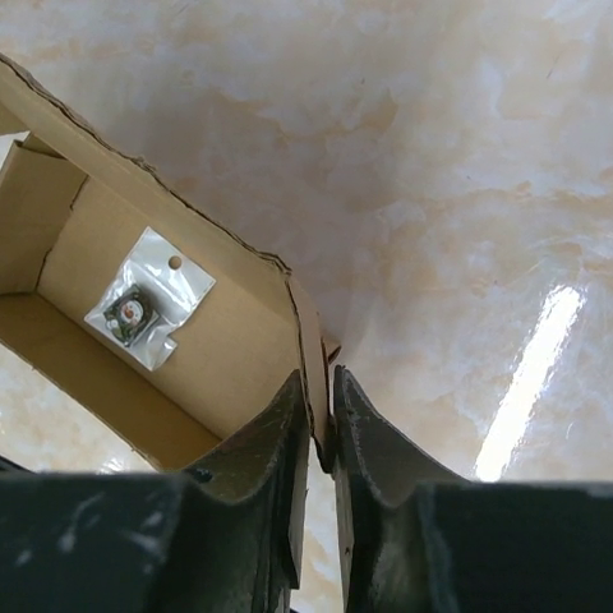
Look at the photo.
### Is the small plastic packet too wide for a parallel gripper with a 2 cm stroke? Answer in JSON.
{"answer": true}

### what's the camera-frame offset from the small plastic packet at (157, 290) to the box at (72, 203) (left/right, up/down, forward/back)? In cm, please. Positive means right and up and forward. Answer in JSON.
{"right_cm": -5.0, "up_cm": 5.0, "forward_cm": 0.2}

